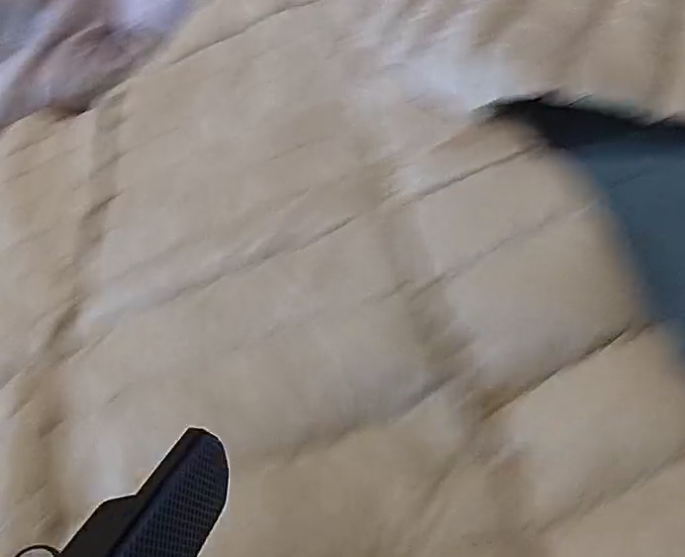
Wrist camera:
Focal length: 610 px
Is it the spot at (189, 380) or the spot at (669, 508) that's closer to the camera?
spot at (669, 508)

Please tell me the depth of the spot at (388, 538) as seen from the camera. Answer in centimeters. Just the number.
17.3

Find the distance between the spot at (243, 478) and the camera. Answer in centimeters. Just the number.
19.8

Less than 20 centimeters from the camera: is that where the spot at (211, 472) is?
yep

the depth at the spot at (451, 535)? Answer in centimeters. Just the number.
16.7

